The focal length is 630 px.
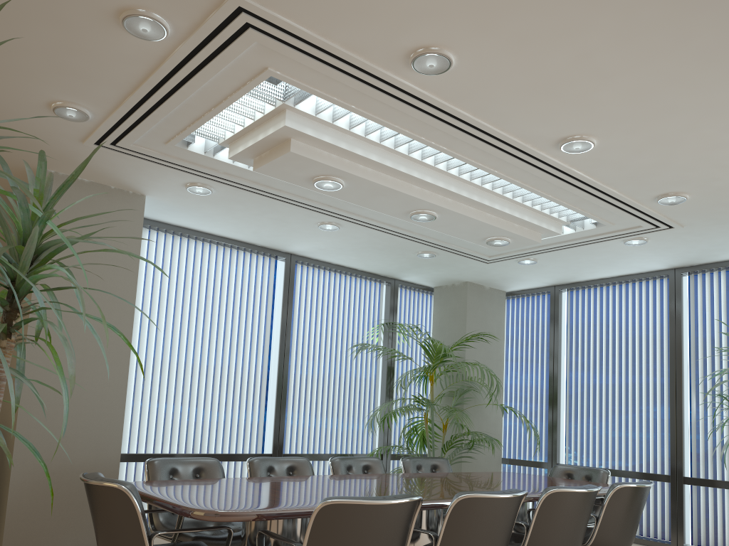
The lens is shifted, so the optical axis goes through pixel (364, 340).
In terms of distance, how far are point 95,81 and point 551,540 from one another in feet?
12.8

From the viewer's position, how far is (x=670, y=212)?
519 cm

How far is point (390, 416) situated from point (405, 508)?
165 inches

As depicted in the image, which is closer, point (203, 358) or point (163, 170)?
point (163, 170)

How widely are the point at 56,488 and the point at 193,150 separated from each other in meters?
2.78

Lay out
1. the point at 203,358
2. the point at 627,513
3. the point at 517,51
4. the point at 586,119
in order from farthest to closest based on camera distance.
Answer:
the point at 203,358 → the point at 627,513 → the point at 586,119 → the point at 517,51

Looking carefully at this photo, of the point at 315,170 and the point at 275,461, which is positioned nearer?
the point at 315,170

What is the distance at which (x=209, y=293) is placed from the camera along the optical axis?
660cm

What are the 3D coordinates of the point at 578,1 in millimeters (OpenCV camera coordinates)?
(911, -1441, 2673)

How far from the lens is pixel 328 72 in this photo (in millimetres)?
3304

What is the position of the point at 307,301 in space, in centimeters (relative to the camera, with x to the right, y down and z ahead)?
(-67, -45, 739)

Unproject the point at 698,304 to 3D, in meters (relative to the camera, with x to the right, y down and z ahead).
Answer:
(3.63, -0.38, 6.82)

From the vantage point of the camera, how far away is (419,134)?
13.1 feet

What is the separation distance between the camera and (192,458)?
4.84 meters

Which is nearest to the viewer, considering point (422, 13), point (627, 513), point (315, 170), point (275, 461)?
point (422, 13)

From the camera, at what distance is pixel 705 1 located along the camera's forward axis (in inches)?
104

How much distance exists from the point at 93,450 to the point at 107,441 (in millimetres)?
121

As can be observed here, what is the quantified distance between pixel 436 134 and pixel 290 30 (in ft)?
4.30

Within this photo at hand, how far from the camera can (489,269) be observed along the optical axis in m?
7.44

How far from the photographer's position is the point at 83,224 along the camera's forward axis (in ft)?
16.7

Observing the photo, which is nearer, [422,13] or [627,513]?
[422,13]

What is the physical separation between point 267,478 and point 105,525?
1528mm

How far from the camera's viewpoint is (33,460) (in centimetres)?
475
